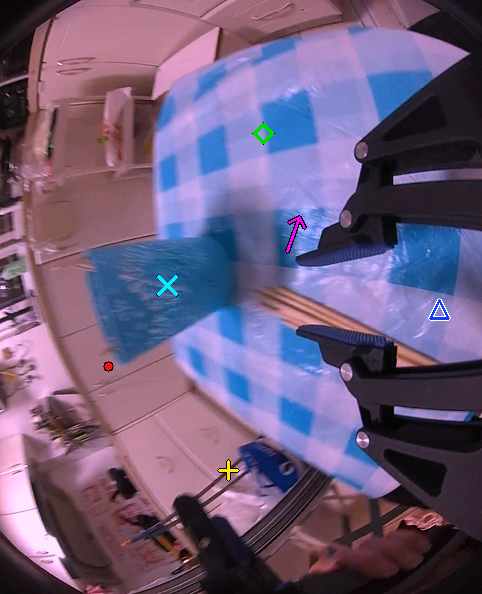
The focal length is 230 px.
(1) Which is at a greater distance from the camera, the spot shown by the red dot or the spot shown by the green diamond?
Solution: the spot shown by the red dot
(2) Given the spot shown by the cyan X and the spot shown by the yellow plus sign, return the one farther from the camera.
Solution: the spot shown by the yellow plus sign
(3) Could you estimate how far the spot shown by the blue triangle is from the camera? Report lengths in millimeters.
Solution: 126 mm
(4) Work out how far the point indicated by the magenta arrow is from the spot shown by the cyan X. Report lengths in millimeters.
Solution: 139 mm
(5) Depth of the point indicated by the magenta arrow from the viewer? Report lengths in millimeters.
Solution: 195 mm
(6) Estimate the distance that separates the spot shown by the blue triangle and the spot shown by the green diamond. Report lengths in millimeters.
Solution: 221 mm
